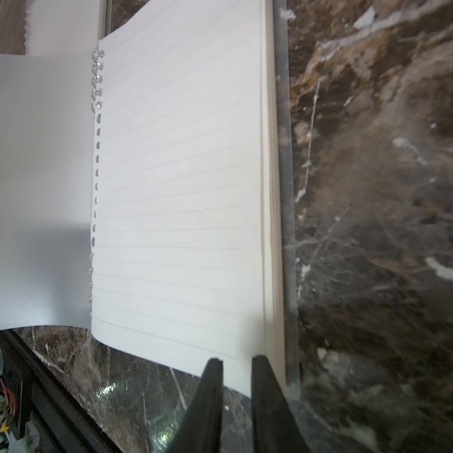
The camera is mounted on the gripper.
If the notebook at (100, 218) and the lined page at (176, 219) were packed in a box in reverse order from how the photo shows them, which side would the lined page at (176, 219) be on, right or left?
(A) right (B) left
(B) left
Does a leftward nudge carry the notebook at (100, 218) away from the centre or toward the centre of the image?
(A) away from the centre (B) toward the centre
(A) away from the centre
